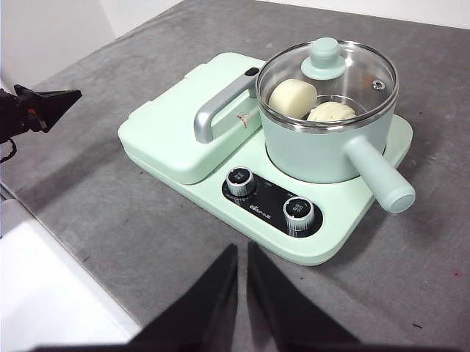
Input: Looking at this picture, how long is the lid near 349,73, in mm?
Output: Roughly 153 mm
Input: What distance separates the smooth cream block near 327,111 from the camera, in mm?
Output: Roughly 381 mm
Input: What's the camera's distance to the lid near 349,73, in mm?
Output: Roughly 396 mm
